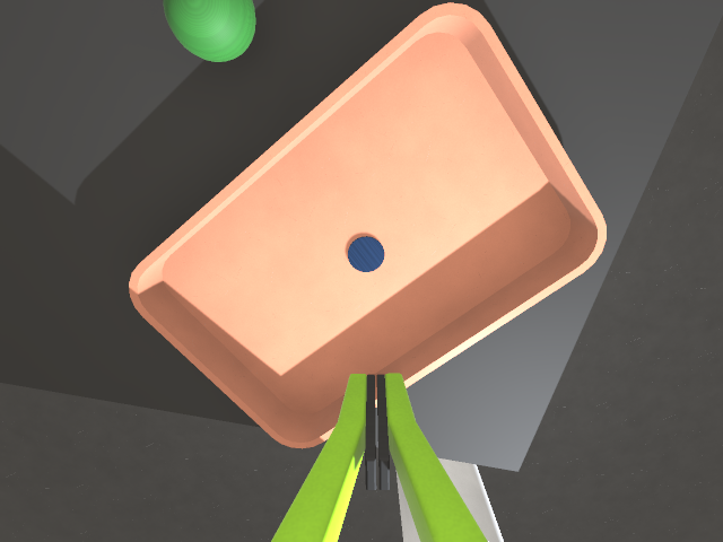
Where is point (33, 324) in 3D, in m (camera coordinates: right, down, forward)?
(-0.232, 0.038, 0.268)

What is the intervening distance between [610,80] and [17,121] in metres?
0.35

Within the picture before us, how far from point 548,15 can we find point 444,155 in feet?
0.30

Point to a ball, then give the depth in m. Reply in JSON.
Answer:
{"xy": [212, 26], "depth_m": 0.175}

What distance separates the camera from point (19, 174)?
0.23 metres

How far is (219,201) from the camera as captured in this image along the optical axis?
0.21 metres

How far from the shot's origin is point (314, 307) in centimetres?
26.0

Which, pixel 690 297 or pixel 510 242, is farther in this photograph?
pixel 690 297

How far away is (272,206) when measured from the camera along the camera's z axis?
0.24 metres

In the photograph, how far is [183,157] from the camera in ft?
0.76

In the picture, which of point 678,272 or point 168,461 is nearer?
point 678,272

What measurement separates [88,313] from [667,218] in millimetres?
1195

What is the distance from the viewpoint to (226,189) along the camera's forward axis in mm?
206

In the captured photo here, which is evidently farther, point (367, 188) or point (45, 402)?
point (45, 402)

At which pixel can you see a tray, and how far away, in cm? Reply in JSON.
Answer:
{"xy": [398, 182], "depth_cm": 23.3}

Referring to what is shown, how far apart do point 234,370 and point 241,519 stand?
1.32 metres

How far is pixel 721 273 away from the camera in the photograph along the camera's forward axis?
100.3 cm

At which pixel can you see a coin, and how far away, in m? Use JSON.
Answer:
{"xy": [366, 254], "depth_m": 0.246}

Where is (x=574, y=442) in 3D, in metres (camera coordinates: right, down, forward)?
(0.663, 0.533, 1.180)

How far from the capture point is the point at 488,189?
0.770ft
